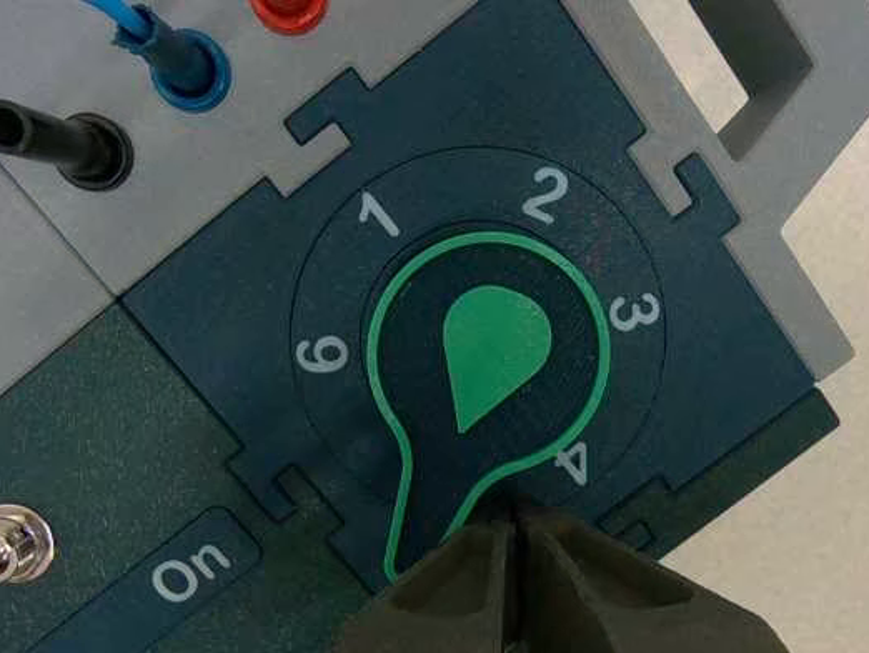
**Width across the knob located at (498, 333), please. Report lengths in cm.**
I'd estimate 1.9 cm.

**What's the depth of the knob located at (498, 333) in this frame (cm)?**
Roughly 12.0 cm from the viewpoint.

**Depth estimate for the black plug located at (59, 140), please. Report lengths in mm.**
That's 112 mm.

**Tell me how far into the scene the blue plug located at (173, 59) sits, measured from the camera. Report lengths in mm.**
114 mm or so.

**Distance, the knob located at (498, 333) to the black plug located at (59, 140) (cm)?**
~7.6 cm

